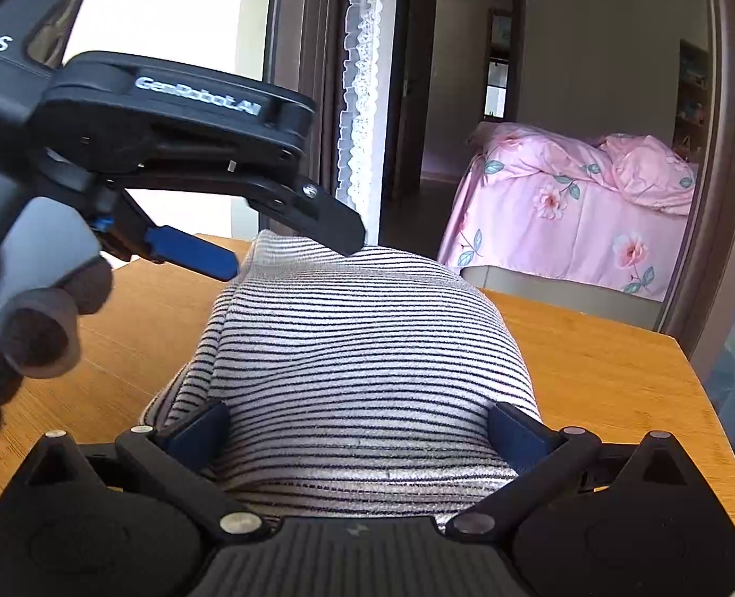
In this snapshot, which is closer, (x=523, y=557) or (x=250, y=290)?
(x=523, y=557)

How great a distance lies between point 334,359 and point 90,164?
0.355 feet

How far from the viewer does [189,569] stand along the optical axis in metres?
0.041

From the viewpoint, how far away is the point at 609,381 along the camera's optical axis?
26.1 cm

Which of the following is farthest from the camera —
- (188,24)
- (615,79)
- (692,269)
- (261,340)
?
(615,79)

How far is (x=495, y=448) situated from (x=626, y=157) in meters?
1.170

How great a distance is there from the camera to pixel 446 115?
3.559m

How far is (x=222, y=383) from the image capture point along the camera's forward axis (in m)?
0.131

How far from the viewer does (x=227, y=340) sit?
0.145m

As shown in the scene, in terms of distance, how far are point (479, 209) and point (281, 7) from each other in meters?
0.804

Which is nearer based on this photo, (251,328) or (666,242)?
(251,328)

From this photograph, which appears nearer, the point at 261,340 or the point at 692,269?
the point at 261,340

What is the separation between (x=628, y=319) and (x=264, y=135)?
1.395 meters

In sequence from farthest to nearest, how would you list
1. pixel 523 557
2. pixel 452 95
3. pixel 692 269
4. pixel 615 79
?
pixel 452 95 > pixel 615 79 > pixel 692 269 > pixel 523 557

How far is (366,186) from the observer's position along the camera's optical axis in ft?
2.817

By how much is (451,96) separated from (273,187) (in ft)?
13.068

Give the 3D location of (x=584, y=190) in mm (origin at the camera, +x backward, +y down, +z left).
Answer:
(-1010, -323, -640)

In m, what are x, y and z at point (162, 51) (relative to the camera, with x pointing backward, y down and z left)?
(-0.494, -0.411, 0.332)

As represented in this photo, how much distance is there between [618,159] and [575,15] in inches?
97.74

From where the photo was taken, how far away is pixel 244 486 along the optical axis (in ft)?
0.353

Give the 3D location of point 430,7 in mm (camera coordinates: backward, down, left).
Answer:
(-2636, -2444, -540)

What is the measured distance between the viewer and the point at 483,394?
131 mm

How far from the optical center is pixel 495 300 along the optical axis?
37.1cm
